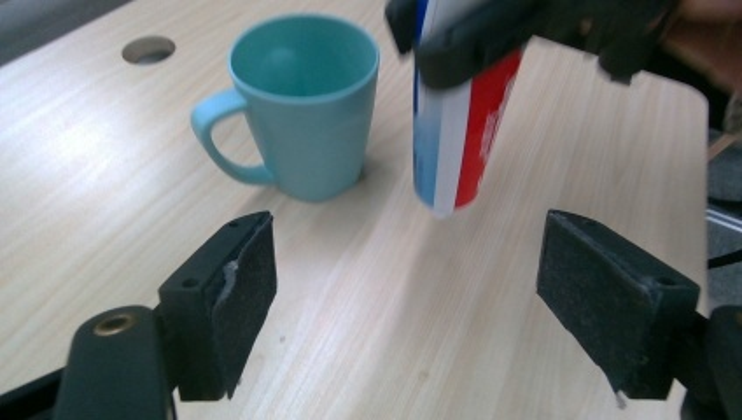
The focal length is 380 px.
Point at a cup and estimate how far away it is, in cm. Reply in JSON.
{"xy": [301, 63], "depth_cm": 26.6}
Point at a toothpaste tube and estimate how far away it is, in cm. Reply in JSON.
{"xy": [459, 111], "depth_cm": 15.5}
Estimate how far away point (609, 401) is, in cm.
21.2
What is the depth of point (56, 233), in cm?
25.7
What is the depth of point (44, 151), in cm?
29.7
